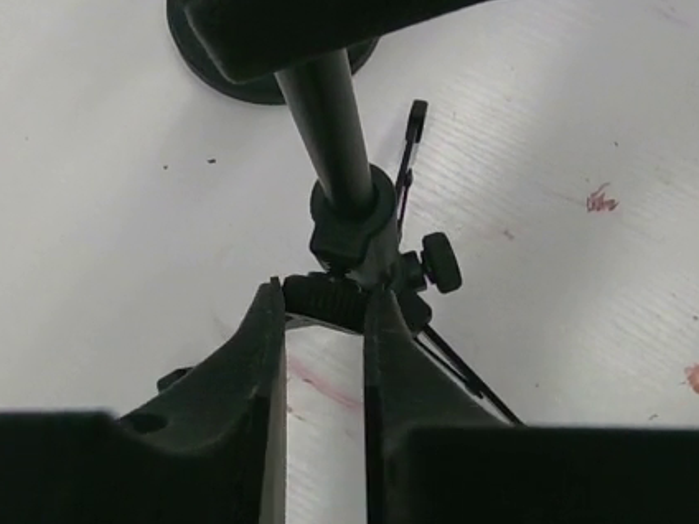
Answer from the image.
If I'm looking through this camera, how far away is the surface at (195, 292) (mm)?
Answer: 309
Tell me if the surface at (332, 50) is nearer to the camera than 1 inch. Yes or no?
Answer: no
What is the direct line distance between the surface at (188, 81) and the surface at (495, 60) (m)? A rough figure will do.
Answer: 0.16
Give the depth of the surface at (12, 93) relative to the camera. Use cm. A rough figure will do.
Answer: 33
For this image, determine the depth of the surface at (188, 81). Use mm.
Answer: 334
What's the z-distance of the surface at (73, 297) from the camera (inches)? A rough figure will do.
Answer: 12
